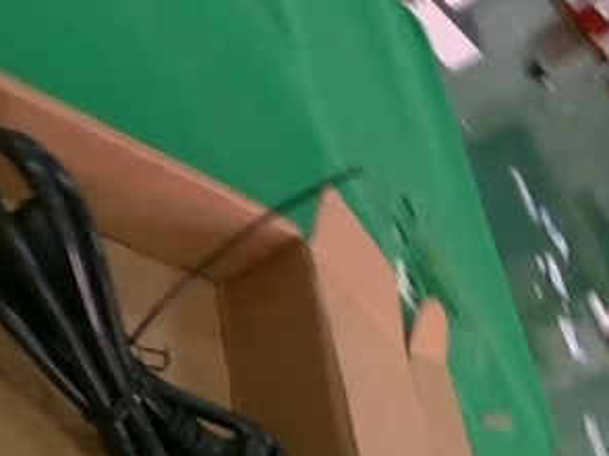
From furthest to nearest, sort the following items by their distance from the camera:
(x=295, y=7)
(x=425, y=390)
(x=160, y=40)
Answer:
1. (x=295, y=7)
2. (x=425, y=390)
3. (x=160, y=40)

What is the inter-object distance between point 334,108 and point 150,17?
19.2 cm

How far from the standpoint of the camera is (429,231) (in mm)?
638

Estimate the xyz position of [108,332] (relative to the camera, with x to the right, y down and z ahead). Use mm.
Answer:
(-61, 32, 250)

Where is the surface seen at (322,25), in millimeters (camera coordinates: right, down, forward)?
(13, -161, 642)

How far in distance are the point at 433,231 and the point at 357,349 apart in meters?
0.275

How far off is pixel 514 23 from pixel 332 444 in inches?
213.37

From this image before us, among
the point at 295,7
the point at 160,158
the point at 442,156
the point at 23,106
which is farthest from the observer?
the point at 442,156

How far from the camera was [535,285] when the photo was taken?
3338 mm

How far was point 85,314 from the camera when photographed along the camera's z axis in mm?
241

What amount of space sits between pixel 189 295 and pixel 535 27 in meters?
5.844

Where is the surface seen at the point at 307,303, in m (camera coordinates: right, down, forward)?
(0.001, 0.032, 0.353)

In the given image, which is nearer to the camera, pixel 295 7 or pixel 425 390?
pixel 425 390

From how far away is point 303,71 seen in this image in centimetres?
57.0

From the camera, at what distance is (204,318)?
14.32 inches

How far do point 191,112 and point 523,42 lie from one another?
17.279 feet

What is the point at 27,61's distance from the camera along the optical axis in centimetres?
33.0

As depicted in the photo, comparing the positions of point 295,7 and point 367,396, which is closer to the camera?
point 367,396

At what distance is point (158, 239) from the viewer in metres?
0.339

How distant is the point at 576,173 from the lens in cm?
476.9

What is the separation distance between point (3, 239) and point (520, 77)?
16.101 feet

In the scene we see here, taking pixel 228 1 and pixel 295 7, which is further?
pixel 295 7

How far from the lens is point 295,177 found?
49.2 centimetres
